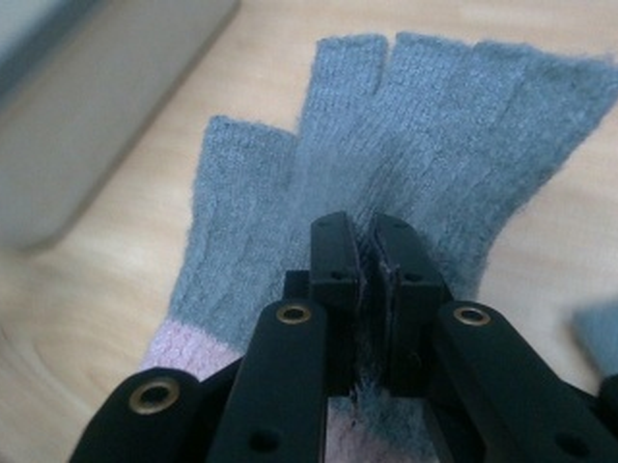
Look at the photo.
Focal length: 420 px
i need the depth for the grey glove @ (x=410, y=136)
Use inches. It's 5.0 in away.
What's nearer the camera in this picture, the point at (x=514, y=288) or the point at (x=33, y=274)? The point at (x=514, y=288), I think.
Which object lies further away from the lens, the point at (x=477, y=101) or the point at (x=51, y=355)? The more distant is the point at (x=51, y=355).
